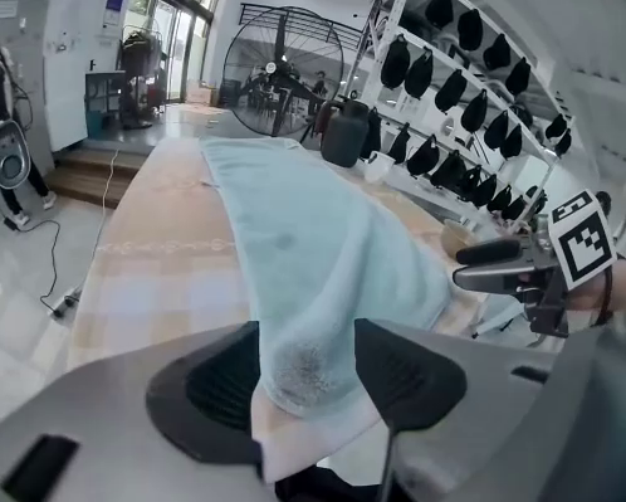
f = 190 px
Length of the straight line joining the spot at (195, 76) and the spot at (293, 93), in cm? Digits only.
549.5
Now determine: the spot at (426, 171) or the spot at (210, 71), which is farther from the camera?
spot at (210, 71)
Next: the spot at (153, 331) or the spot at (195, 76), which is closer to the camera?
spot at (153, 331)
